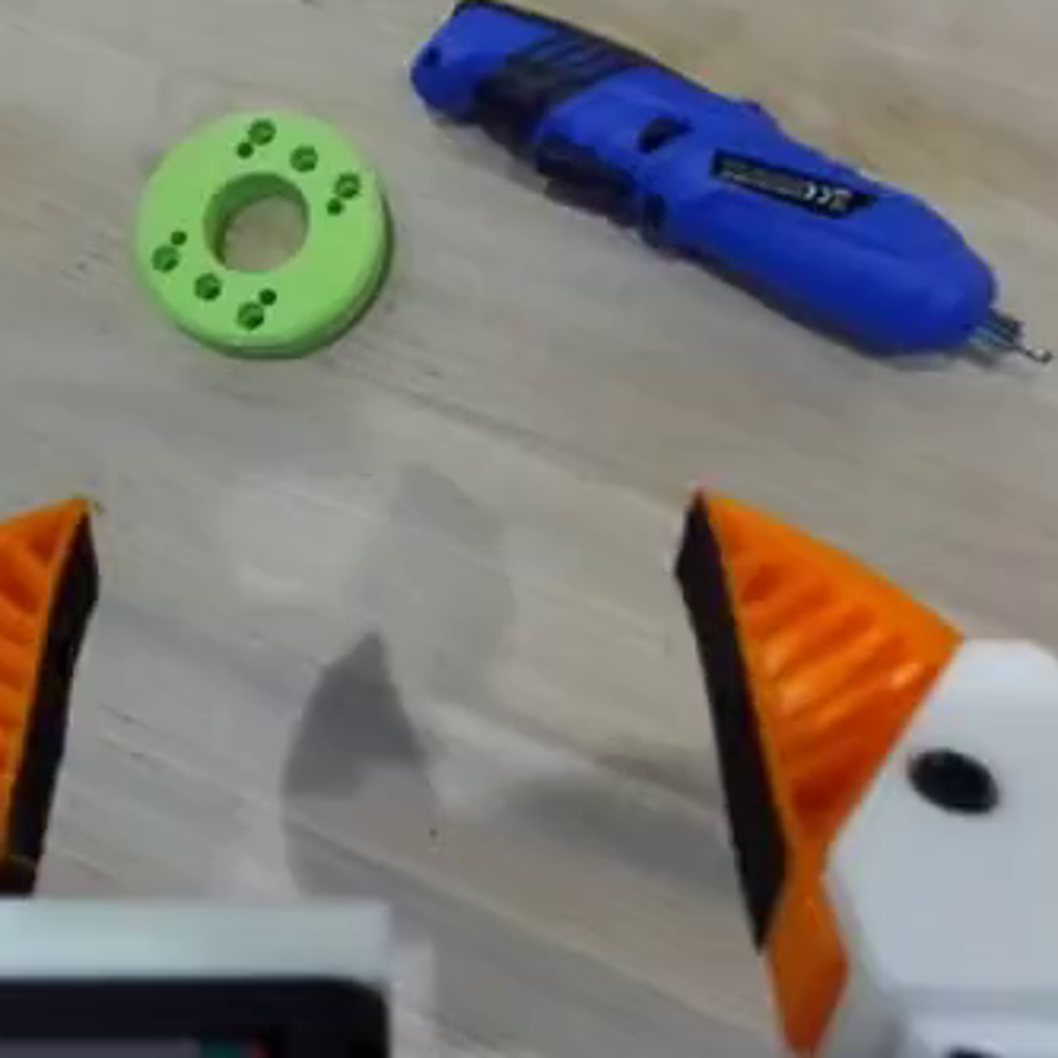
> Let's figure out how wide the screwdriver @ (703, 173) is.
approx. 5.1 cm
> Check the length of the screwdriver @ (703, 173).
approx. 23.3 cm
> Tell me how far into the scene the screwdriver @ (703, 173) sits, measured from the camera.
approx. 37.2 cm
